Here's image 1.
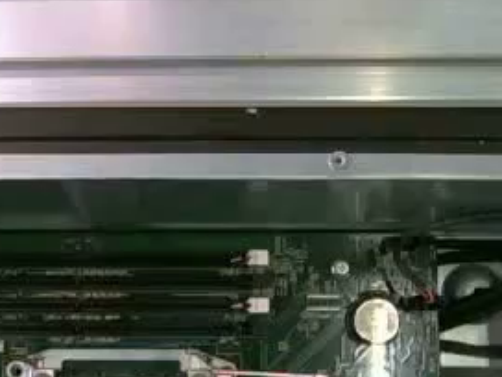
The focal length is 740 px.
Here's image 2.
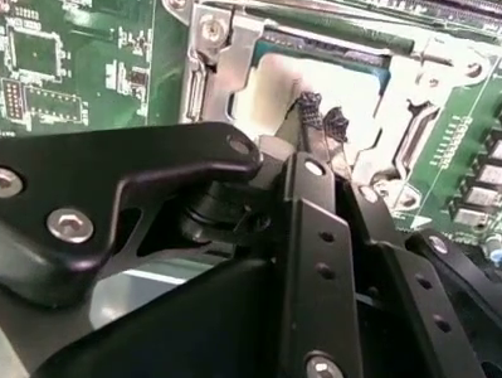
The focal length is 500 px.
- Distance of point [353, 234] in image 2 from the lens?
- 4.4 inches
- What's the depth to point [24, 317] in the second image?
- 2.8 inches
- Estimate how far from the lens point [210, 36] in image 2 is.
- 5.9 inches
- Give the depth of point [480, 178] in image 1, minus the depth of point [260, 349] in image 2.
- 5.0 inches
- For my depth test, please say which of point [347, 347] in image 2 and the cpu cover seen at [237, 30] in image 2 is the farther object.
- the cpu cover seen at [237, 30] in image 2
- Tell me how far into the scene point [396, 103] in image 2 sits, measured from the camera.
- 6.1 inches
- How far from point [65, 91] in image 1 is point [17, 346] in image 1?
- 5.0 inches
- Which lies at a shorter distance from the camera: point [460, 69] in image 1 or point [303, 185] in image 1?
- point [303, 185] in image 1
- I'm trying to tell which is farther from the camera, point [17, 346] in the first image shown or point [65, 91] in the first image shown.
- point [65, 91] in the first image shown
